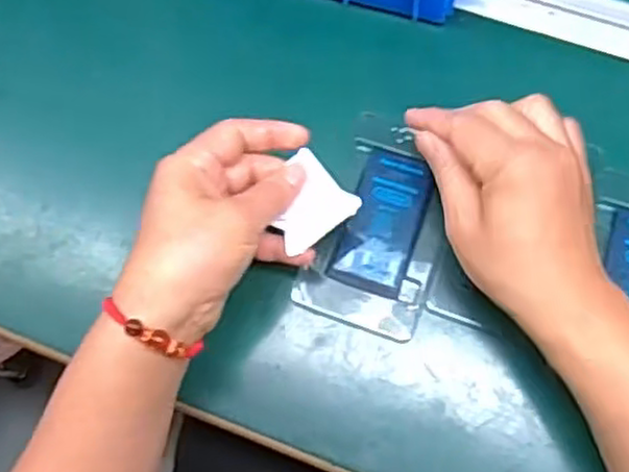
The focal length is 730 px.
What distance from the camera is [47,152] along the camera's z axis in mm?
488

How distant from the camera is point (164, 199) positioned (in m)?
0.366

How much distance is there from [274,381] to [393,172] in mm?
143

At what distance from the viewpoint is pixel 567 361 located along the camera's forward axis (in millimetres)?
346

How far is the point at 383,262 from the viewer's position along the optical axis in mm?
440

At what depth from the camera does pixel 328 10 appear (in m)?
0.480

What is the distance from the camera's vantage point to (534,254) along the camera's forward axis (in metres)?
0.344

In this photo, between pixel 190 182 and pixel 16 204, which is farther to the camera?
pixel 16 204

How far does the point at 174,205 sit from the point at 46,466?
0.131 meters

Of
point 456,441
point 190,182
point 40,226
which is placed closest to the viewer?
point 190,182

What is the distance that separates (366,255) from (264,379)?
3.64 inches

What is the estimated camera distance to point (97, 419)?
13.65 inches

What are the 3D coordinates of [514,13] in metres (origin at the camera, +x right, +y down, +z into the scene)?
(0.138, -0.154, 0.489)

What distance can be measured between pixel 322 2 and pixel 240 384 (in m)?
0.251

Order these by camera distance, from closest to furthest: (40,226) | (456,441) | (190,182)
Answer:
(190,182) → (456,441) → (40,226)

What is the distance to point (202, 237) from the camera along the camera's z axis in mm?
348

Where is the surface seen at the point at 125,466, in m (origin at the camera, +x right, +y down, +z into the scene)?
(-0.089, 0.108, 0.363)

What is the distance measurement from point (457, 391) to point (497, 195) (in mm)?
131

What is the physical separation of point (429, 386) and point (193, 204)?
0.171m

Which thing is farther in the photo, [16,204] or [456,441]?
[16,204]

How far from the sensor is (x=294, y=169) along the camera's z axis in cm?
40.2

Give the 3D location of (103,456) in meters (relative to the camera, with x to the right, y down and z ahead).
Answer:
(-0.096, 0.100, 0.353)
